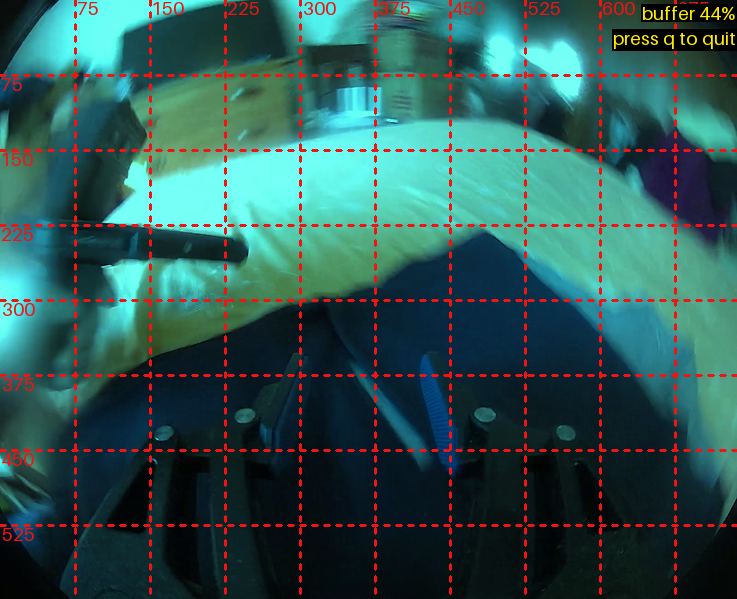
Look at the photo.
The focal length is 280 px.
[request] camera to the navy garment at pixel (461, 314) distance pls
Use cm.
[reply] 22.8 cm
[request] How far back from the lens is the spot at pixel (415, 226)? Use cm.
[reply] 34.9 cm
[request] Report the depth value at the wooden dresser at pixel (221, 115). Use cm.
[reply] 86.8 cm
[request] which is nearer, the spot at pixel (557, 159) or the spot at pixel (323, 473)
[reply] The spot at pixel (323, 473)
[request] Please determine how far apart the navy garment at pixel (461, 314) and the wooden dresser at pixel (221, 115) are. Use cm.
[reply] 119.1 cm
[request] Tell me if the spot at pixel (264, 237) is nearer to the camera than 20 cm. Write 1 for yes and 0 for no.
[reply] 0
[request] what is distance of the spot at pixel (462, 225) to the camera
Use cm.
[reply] 35.4 cm
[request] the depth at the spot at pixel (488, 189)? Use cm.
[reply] 44.4 cm
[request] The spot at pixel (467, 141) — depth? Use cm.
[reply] 65.9 cm
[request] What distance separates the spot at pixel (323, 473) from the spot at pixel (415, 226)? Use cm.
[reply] 29.8 cm
